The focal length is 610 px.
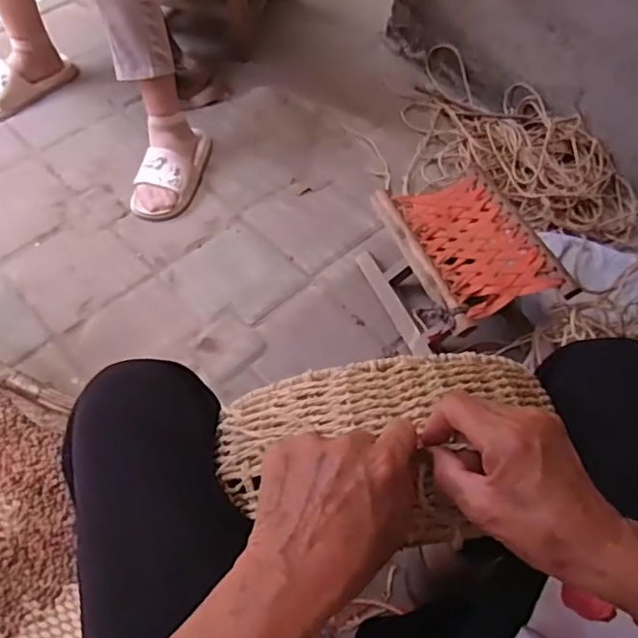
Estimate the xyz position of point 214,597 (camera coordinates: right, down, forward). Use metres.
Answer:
(-0.053, 0.141, 0.310)

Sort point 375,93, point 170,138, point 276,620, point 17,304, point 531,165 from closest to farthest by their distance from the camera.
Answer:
point 276,620 < point 17,304 < point 170,138 < point 531,165 < point 375,93

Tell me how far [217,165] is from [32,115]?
1.505 feet

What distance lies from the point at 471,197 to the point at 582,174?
42.3 centimetres

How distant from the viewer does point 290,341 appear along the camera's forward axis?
1079 mm

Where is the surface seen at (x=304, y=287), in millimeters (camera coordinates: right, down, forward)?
(-27, -59, 1129)

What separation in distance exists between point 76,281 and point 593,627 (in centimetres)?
99.5

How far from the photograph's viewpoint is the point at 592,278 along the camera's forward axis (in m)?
1.225

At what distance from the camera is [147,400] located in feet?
1.602

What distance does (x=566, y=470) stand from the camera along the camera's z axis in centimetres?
34.1

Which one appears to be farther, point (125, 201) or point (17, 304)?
point (125, 201)

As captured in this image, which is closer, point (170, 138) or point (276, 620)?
point (276, 620)

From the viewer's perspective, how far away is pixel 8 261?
1144 mm

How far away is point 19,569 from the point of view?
2.717 ft

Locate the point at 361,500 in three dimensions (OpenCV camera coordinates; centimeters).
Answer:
(2.3, 9.7, 32.9)

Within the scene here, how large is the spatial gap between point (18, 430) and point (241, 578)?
2.426 feet

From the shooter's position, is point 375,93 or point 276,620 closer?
point 276,620

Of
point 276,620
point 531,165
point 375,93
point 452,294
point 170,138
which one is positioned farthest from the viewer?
point 375,93

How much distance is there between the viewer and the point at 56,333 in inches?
41.85

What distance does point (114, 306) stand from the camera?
1100 mm

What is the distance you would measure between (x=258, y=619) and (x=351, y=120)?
4.277ft

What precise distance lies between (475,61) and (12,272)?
3.658 feet

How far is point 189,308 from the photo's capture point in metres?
1.098
